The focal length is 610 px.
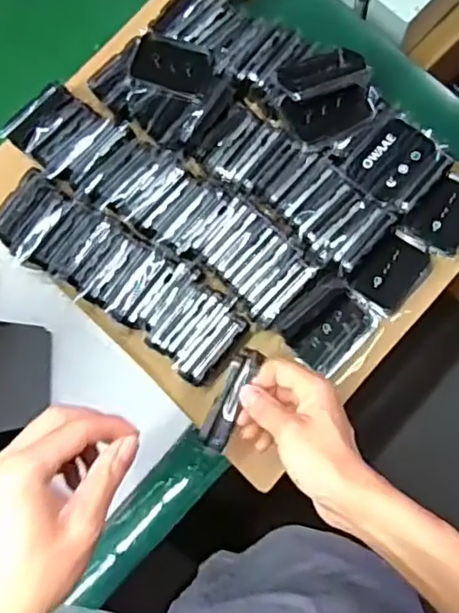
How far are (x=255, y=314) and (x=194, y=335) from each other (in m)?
0.066

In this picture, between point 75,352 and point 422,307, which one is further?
point 75,352

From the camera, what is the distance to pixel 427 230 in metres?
0.632

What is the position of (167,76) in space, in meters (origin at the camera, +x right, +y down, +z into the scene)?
(-0.069, -0.253, 0.643)

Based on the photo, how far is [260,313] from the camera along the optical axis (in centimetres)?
62.0

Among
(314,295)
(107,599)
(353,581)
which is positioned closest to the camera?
(353,581)

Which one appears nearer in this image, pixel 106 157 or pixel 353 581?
pixel 353 581

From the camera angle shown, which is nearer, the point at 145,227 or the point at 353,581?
the point at 353,581

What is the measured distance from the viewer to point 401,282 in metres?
0.636

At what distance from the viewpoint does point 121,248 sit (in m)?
0.643

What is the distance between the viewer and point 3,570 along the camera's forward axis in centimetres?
38.0

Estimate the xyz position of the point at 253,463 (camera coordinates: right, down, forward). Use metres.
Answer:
(0.026, 0.155, 0.644)

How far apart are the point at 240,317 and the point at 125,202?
0.570ft

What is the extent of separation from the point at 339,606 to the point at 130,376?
0.348 m

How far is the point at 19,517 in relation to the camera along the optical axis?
384mm

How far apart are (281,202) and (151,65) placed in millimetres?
209

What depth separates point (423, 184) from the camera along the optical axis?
0.593 meters

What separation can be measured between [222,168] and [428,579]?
415 millimetres

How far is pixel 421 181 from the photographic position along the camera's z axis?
59.1 centimetres

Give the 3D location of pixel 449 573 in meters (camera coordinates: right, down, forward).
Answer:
(0.146, 0.173, 0.419)

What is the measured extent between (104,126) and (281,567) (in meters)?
0.468

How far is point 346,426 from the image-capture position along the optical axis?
0.486 m

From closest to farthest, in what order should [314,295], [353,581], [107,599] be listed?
[353,581] < [314,295] < [107,599]
